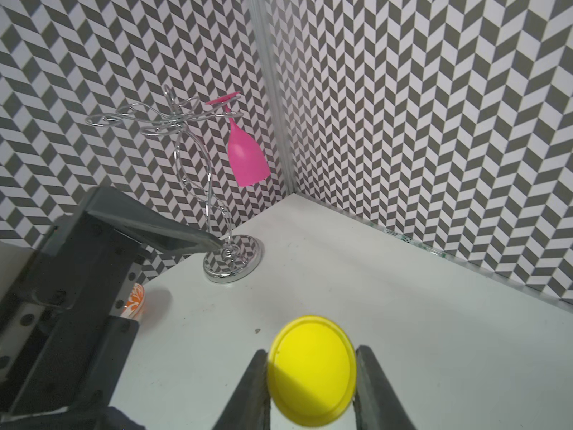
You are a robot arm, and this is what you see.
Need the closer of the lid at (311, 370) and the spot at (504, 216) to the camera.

The lid at (311, 370) is nearer.

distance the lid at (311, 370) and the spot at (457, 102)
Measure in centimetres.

approx 45.1 cm

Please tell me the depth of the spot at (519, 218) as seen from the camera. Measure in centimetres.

Its depth is about 37.5 cm.

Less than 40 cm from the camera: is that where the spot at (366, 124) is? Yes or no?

No.

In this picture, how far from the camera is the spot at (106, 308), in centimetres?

Depth: 17.0 cm.

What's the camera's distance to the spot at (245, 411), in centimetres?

The camera is 6.3 cm from the spot at (245, 411).

